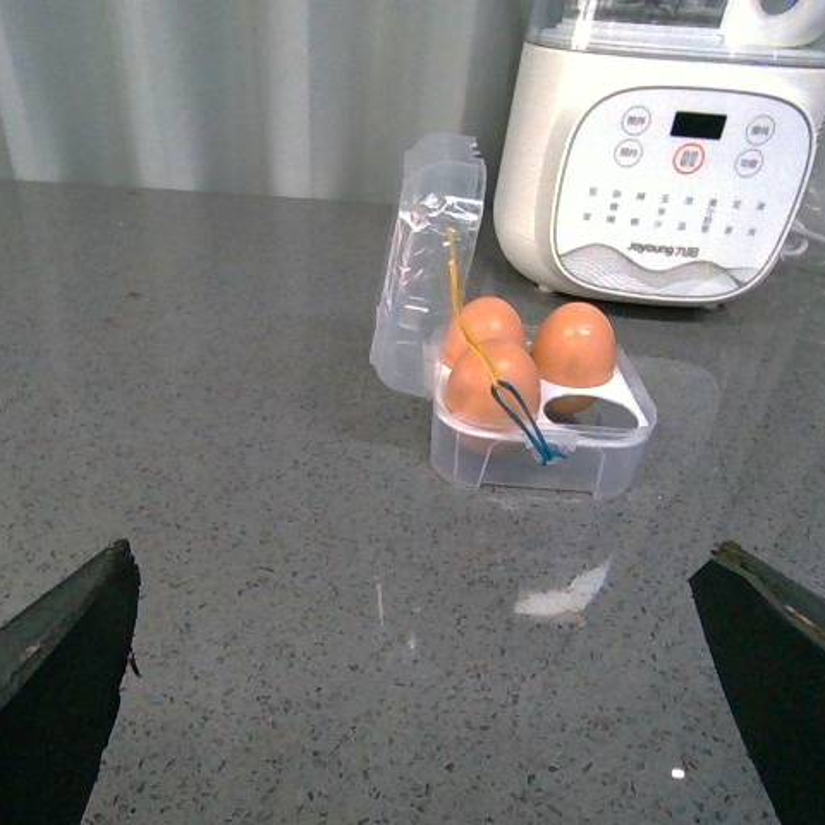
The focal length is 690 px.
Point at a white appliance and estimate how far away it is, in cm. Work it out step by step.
Pixel: (667, 121)
Edge pixels: (512, 111), (811, 164)
Apparent span = sqrt((811 - 512)^2 + (164 - 111)^2) = 304 px
Physical span ≈ 19.2 cm
Depth = focal length * physical span / apparent span = 690 * 19.2 / 304 = 43.6 cm
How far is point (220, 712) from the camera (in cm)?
21.2
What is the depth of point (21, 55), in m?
0.680
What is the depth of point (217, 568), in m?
0.263
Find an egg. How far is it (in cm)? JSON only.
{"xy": [487, 317], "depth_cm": 32.8}
